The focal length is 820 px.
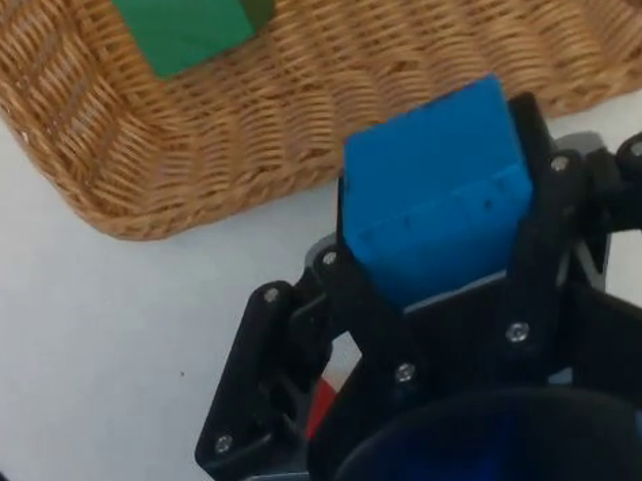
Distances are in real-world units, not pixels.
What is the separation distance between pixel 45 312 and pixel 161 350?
76 mm

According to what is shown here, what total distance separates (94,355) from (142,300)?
5.9 cm

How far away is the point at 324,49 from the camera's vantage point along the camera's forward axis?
1.310 feet

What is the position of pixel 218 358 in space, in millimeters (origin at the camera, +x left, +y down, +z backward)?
(64, 74, -516)

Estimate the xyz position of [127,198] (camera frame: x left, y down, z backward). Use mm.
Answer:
(96, -21, -415)

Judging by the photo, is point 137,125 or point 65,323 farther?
point 65,323

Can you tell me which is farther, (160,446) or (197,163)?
(160,446)

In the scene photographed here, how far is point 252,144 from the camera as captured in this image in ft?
1.323

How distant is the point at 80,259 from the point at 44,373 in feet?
0.320

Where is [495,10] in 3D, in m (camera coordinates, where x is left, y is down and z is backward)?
(-0.079, -0.104, -0.379)

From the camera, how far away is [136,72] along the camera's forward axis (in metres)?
0.418

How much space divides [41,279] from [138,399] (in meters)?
0.101

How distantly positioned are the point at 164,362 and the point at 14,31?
22.5cm

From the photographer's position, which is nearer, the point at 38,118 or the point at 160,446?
the point at 38,118

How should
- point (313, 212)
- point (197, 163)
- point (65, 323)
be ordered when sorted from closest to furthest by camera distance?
point (197, 163) < point (313, 212) < point (65, 323)

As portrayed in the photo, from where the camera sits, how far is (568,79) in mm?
346

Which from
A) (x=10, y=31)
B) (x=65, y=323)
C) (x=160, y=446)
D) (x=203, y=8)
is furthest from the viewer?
(x=160, y=446)

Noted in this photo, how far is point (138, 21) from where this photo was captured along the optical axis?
35.0 cm

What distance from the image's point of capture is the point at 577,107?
0.344m

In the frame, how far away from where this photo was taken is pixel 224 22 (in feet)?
1.131

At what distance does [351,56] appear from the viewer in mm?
399

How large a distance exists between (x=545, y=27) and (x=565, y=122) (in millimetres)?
59

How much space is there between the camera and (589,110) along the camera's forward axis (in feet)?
1.337
